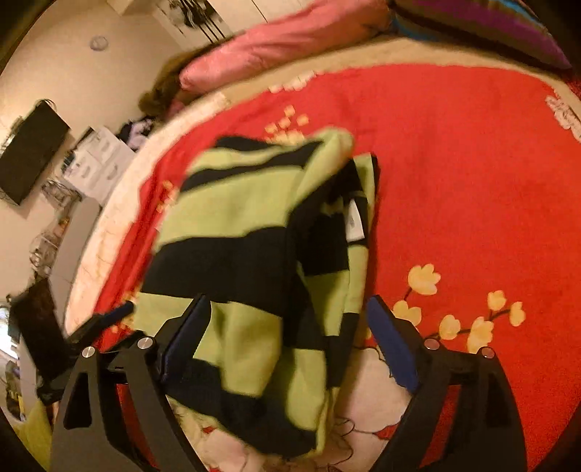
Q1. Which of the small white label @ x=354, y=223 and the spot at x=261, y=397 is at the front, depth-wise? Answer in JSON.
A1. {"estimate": "spot at x=261, y=397"}

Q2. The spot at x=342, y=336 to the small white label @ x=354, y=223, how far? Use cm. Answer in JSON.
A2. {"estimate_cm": 7.0}

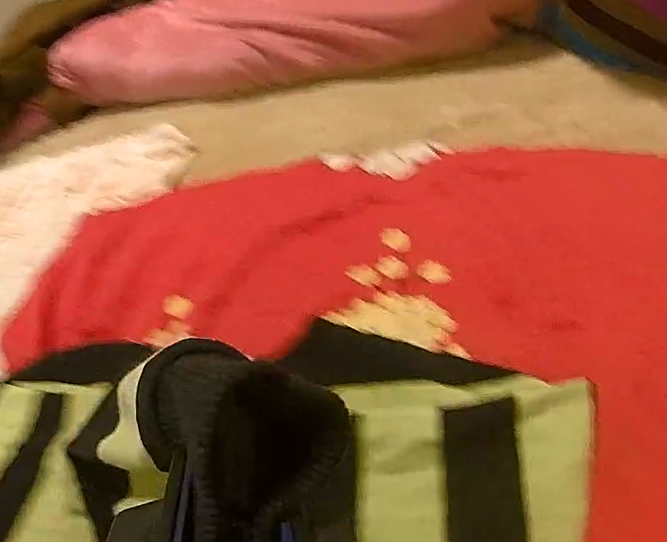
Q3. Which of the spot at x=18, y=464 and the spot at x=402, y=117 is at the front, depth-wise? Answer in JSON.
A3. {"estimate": "spot at x=18, y=464"}

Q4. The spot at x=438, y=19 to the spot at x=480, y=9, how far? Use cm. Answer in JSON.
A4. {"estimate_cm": 6.4}

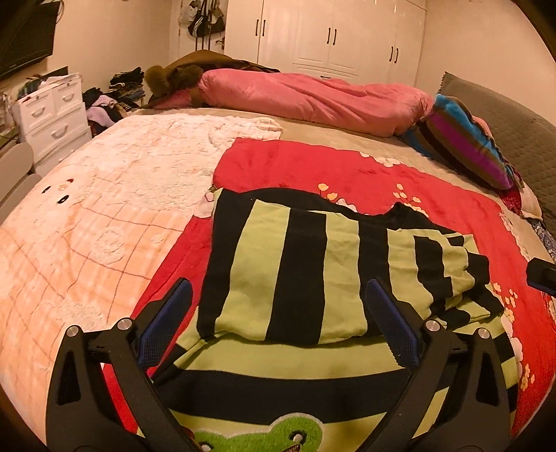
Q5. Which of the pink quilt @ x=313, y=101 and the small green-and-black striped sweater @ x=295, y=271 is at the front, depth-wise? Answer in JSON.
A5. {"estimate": "small green-and-black striped sweater"}

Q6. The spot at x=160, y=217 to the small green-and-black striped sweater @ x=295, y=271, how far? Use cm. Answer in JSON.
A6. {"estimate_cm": 20.8}

